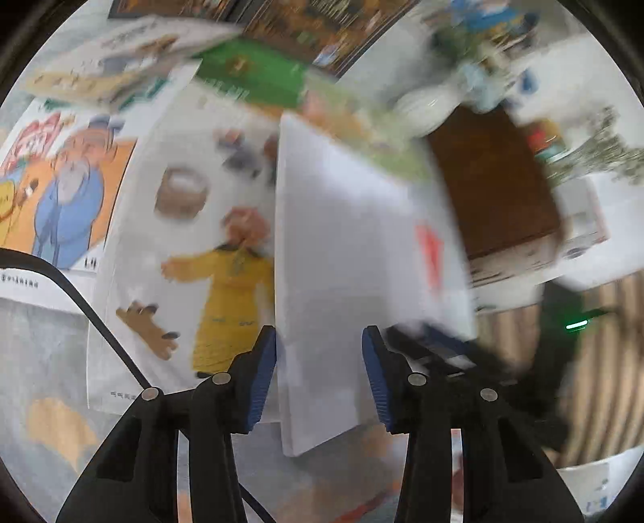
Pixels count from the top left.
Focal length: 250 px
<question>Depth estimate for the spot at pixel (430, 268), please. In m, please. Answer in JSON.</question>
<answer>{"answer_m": 0.307}</answer>
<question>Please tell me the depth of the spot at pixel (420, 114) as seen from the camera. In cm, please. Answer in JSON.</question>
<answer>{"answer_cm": 36.5}</answer>
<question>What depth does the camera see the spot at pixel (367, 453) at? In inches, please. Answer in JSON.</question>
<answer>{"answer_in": 7.0}</answer>
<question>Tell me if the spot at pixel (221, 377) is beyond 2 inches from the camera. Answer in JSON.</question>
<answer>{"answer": true}</answer>
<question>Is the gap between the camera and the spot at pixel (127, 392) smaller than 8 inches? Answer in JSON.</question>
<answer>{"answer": true}</answer>
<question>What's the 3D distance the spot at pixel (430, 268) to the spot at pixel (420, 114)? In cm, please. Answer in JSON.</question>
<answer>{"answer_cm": 28.9}</answer>
